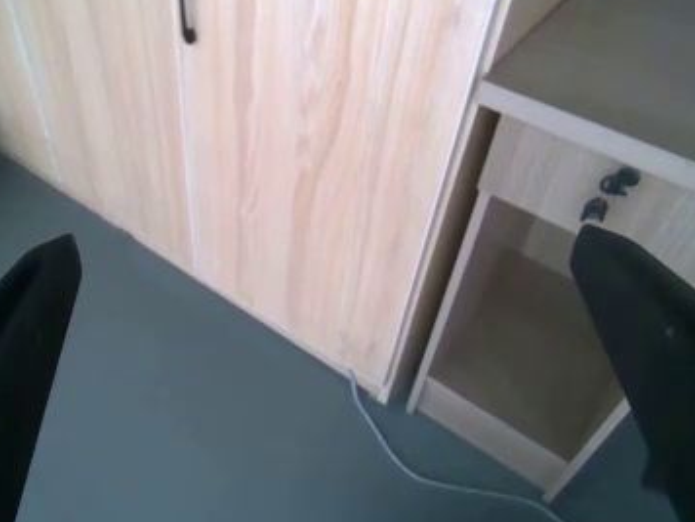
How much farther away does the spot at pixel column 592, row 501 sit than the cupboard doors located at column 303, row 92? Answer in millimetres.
around 246 mm
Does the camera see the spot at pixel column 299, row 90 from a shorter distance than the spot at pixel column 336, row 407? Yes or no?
yes
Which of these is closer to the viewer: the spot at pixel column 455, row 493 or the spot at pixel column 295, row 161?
the spot at pixel column 295, row 161
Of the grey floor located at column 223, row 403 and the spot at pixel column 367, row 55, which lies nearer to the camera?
the spot at pixel column 367, row 55
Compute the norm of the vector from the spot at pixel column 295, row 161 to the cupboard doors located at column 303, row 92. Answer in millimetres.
around 98 mm
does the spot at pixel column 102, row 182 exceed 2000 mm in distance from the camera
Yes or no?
no
